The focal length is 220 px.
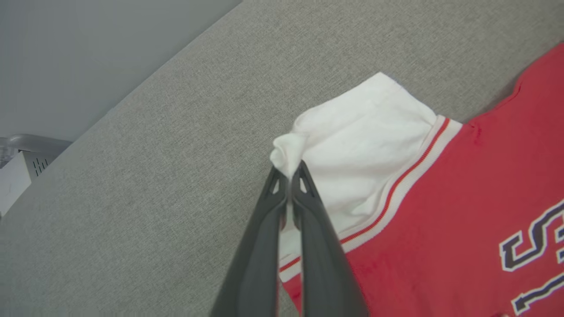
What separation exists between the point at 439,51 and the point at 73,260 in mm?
385

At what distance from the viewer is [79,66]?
36.8cm

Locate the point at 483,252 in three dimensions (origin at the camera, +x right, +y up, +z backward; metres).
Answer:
(0.142, -0.072, -0.145)

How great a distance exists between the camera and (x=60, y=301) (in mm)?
189

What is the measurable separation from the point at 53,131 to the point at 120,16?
0.322 meters

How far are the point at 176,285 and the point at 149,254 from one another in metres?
0.036

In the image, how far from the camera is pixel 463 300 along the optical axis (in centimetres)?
14.2

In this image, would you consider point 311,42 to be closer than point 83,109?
Yes

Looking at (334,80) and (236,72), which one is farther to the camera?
(236,72)

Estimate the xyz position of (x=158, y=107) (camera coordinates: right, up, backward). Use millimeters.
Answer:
(-127, 45, -218)

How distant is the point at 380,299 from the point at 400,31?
0.218 m

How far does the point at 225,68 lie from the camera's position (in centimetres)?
21.2

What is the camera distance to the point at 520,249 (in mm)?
142

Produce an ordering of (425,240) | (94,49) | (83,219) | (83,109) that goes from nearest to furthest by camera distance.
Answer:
(425,240) < (83,219) < (94,49) < (83,109)

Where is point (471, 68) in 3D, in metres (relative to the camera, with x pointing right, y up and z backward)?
(0.155, 0.068, -0.171)

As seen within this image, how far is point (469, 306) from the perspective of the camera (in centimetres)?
14.1

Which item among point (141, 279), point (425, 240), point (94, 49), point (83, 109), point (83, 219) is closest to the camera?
point (425, 240)

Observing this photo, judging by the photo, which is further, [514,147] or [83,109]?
[83,109]

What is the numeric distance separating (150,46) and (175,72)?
0.255 metres

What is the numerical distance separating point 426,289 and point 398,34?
0.205 m

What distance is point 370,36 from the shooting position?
19.1cm

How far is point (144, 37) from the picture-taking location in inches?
15.22

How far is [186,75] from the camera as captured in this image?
221 mm
